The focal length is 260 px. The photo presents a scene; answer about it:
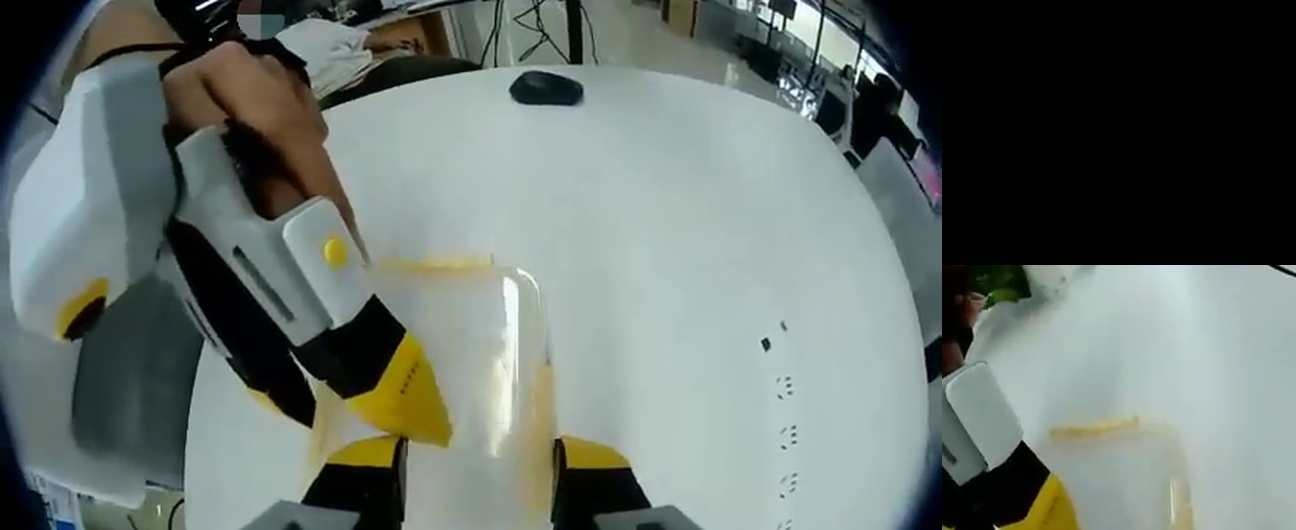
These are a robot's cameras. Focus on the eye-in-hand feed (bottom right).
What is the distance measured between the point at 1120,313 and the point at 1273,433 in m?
0.28

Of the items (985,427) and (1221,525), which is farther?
(1221,525)

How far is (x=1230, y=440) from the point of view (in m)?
0.20

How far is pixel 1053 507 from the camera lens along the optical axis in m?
0.08

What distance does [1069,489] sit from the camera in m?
0.22

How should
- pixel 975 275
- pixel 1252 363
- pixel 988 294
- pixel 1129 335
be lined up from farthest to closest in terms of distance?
1. pixel 988 294
2. pixel 975 275
3. pixel 1129 335
4. pixel 1252 363

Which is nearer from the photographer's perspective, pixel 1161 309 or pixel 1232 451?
pixel 1232 451

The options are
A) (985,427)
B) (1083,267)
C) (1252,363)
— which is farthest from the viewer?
(1083,267)

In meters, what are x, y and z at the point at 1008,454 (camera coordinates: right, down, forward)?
(-0.032, 0.015, 0.069)

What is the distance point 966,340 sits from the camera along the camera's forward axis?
0.08m

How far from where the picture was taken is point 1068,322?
416mm

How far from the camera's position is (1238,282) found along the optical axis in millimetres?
342

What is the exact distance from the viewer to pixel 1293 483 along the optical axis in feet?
0.51

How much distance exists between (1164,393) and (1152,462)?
2.93 inches

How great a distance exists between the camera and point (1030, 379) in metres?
0.35

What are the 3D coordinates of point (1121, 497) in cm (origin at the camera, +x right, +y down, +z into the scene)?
(0.2, 8.2, 20.0)

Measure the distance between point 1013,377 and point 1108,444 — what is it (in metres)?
0.22

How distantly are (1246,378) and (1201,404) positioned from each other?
55mm

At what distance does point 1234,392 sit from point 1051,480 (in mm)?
197

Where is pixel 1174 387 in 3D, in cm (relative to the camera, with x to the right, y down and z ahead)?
(5.5, -1.1, 25.4)

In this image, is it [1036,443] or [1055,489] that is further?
[1036,443]

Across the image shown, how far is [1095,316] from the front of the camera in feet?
1.29

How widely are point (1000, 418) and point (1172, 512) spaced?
0.15m
